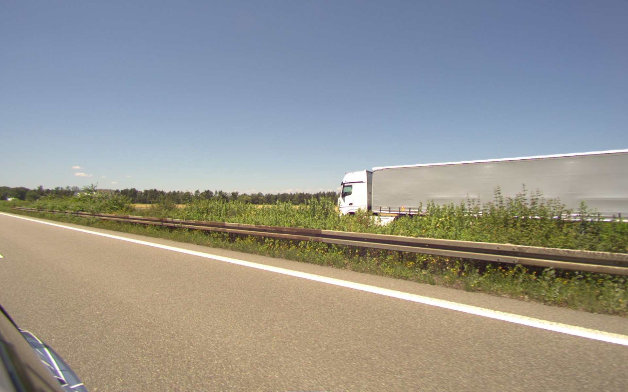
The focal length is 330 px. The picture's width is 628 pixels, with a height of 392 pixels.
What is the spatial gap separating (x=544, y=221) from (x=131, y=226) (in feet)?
53.0

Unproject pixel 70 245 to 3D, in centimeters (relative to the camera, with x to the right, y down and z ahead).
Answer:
(-792, 163, 1082)

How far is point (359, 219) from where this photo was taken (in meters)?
8.70

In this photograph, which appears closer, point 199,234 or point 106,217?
point 199,234

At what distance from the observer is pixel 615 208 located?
44.8 feet

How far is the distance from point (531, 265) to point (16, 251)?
12.9 metres

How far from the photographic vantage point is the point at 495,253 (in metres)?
5.39

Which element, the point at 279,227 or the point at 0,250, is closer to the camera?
the point at 279,227

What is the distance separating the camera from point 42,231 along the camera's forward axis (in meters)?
15.9

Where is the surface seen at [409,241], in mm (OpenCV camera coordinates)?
(1948, 883, 6295)

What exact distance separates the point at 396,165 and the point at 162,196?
44.0 ft

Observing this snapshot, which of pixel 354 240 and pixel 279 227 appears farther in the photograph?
pixel 279 227

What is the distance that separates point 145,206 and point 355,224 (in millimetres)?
12279

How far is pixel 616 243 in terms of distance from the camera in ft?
15.7

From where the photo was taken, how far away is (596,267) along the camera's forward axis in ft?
15.0

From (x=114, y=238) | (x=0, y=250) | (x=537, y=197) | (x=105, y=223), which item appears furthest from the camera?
(x=105, y=223)

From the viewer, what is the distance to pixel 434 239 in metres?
6.01

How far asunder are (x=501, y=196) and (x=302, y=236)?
4496 mm

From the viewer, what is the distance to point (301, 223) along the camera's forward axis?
982 centimetres

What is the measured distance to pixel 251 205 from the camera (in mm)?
12502

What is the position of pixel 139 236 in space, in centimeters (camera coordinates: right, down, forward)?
(-695, 165, 1338)

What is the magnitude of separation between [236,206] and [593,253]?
10.7 metres

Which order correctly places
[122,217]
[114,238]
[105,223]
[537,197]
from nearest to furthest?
1. [537,197]
2. [114,238]
3. [122,217]
4. [105,223]
